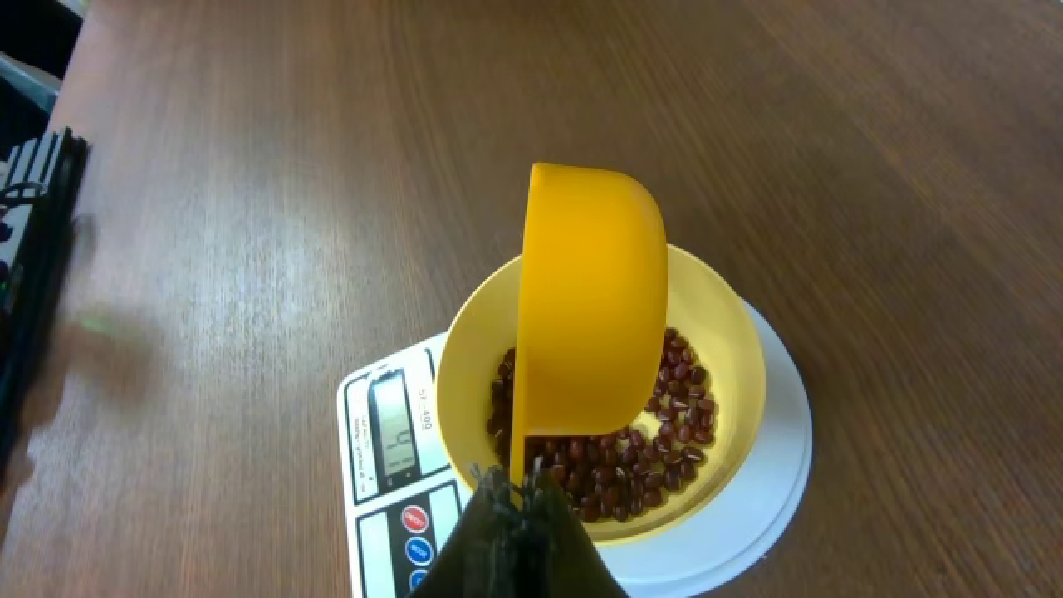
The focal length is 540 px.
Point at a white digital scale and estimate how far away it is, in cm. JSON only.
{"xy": [407, 495], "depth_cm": 25.7}
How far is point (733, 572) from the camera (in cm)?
20.7
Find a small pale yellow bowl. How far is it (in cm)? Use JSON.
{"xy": [706, 309], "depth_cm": 21.1}
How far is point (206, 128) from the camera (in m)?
0.49
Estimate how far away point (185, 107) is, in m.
0.52
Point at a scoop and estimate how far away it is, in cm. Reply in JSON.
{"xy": [592, 304], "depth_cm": 10.1}
